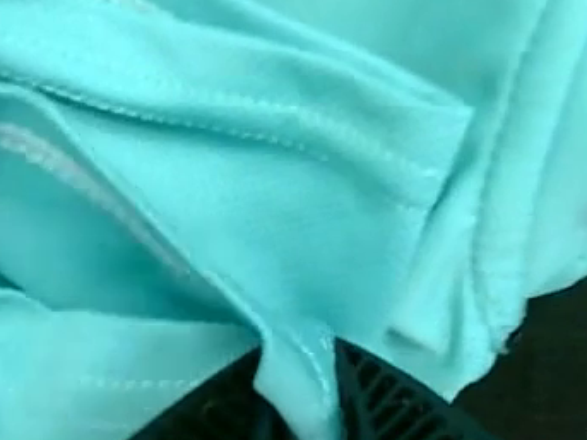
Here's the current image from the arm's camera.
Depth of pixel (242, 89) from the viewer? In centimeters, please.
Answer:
Around 13.2 cm
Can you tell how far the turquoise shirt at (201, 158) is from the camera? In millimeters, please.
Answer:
Around 135 mm
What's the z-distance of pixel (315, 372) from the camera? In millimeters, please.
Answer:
Around 122 mm
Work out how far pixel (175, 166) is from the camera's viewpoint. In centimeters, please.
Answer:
Around 13.5 cm
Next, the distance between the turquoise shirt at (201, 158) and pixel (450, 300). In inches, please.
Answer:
Around 2.0 in
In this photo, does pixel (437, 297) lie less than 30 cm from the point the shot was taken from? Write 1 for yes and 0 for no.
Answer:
1
